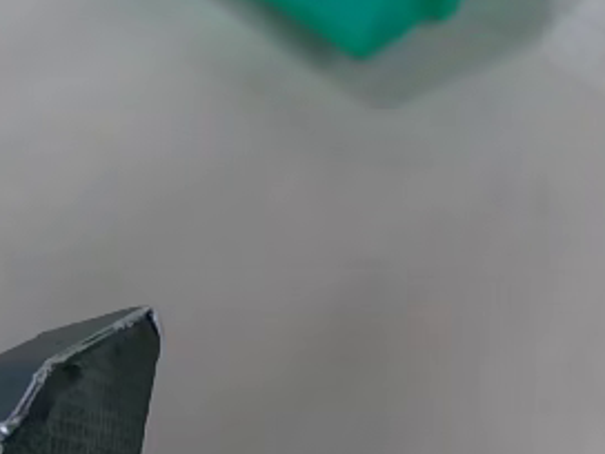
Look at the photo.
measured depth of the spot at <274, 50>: 30.3 centimetres.
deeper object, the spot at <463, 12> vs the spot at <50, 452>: The spot at <463, 12>.
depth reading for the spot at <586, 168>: 27.5 centimetres.
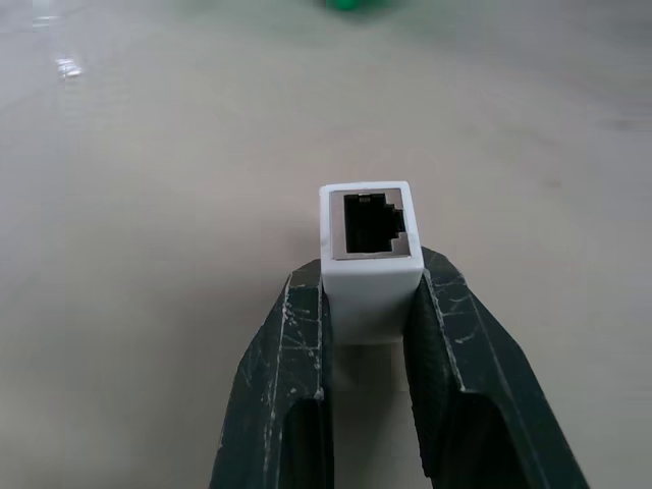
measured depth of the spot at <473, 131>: 14.2 centimetres.
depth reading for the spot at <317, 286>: 7.5 centimetres.
